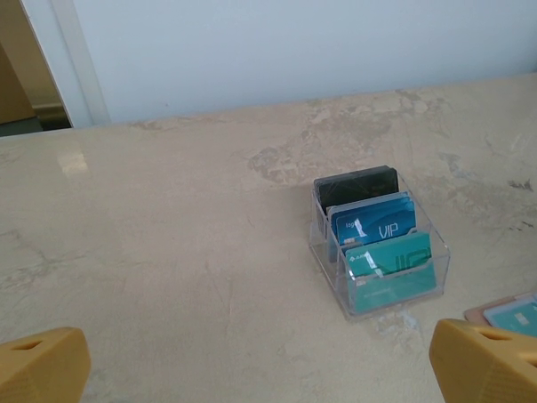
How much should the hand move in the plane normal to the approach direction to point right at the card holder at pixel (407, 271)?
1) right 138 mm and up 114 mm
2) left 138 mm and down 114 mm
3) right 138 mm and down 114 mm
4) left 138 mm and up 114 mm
3

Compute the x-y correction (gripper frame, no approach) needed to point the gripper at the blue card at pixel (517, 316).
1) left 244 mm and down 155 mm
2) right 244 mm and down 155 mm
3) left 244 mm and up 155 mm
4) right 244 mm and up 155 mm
2

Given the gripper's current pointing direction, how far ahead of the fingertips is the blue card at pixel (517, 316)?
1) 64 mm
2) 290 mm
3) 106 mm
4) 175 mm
4

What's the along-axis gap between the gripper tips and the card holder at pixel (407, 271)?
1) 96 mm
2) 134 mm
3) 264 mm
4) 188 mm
4

